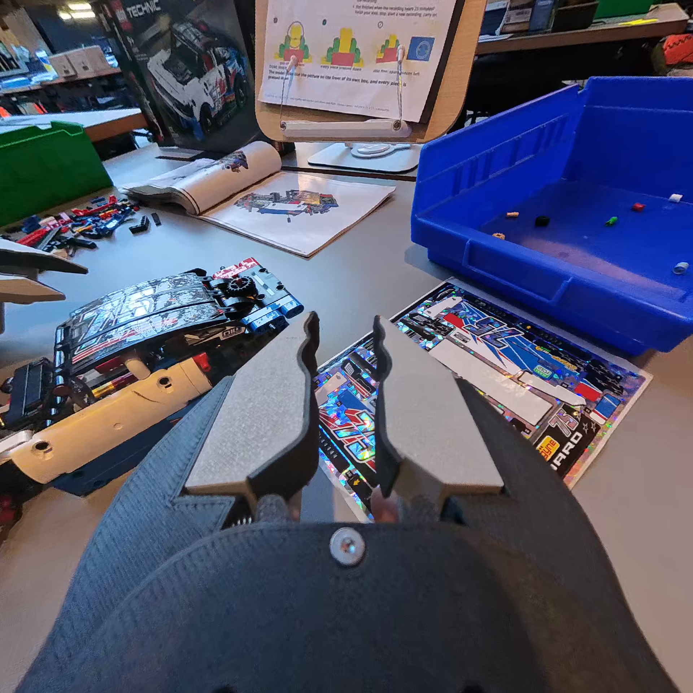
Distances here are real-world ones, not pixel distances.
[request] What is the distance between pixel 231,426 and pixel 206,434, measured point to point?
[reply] ~0.006 m
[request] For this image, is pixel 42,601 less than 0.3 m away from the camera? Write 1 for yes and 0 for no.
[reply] 1
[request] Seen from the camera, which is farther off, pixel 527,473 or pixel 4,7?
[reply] pixel 4,7
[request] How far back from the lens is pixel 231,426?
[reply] ~0.077 m
